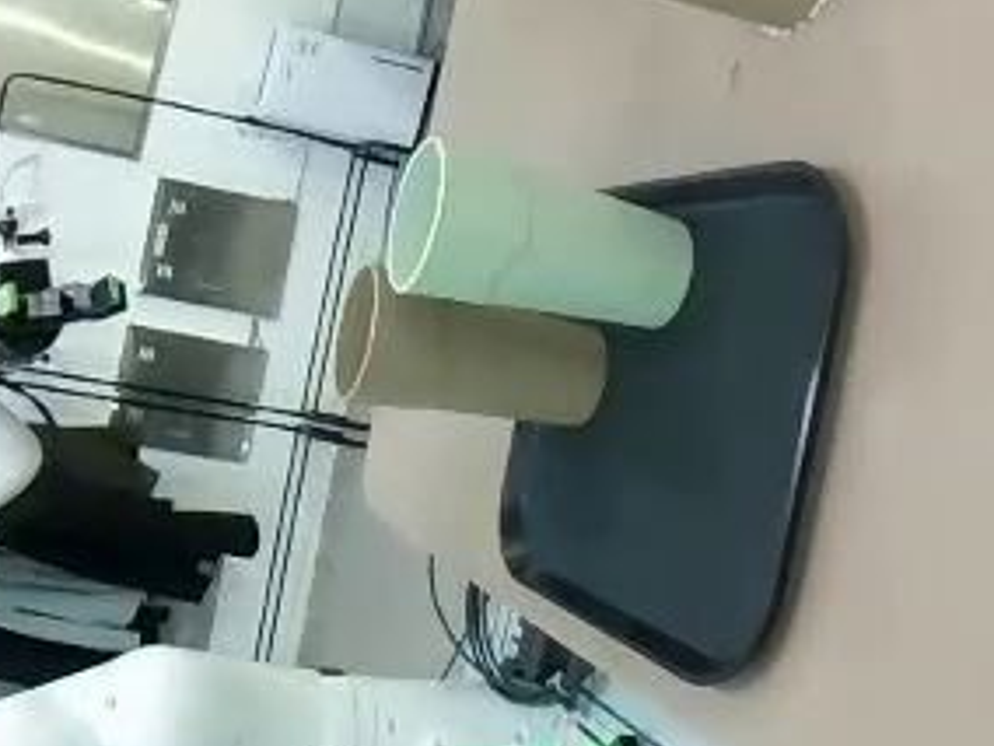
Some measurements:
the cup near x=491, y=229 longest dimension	17.5 cm
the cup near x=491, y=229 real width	7.3 cm
